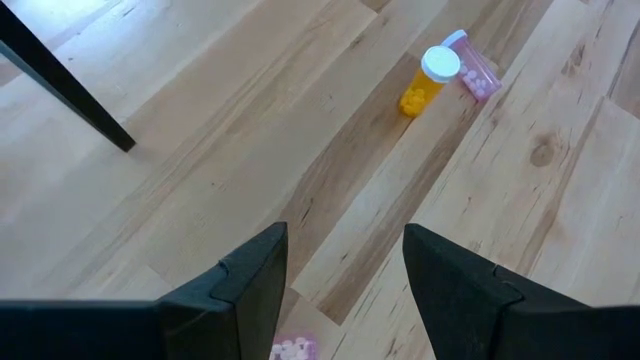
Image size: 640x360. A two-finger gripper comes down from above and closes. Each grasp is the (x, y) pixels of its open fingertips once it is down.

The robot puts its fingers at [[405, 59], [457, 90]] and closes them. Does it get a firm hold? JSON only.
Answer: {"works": true}

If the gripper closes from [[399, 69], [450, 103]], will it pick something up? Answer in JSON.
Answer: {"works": true}

